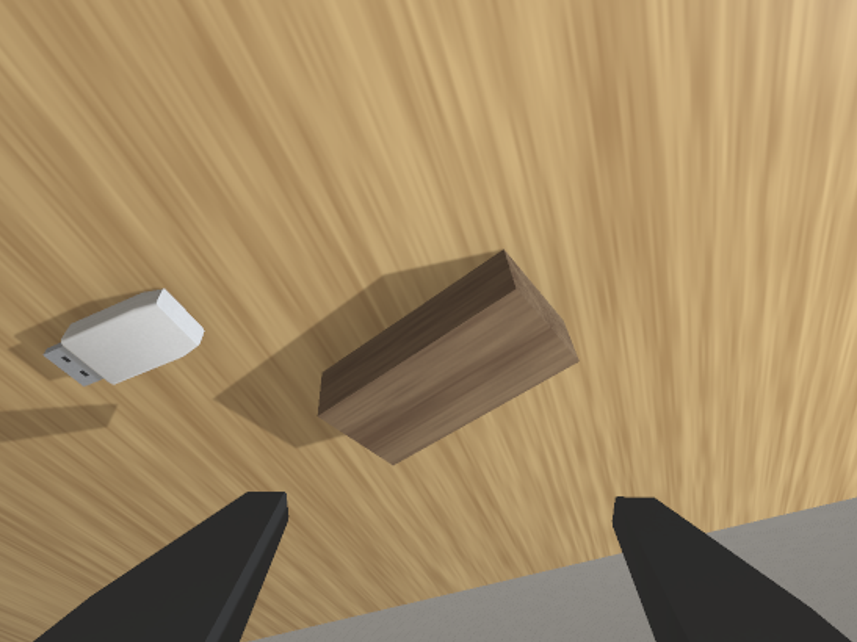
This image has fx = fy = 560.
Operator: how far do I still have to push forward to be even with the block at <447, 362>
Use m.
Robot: 0.043 m
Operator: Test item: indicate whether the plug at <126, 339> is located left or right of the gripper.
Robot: left
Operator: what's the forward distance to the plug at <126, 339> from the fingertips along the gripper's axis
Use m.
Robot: 0.042 m
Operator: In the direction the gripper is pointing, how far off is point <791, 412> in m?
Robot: 0.094 m
